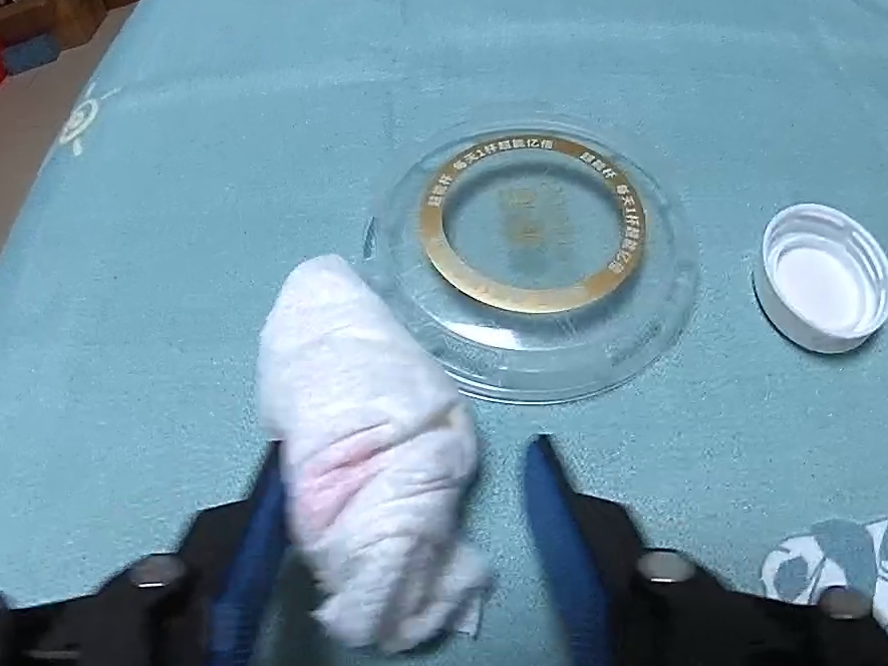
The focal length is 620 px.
**Question:** Keeping the white bottle cap at (827, 277) visible while masking the crumpled white tissue, from which side of the image should a card slide in: left or right?
**Answer:** left

**Question:** Which way do you tap the white bottle cap at (827, 277), left or right in this view, to open the gap between it and the crumpled white tissue?
**Answer:** right

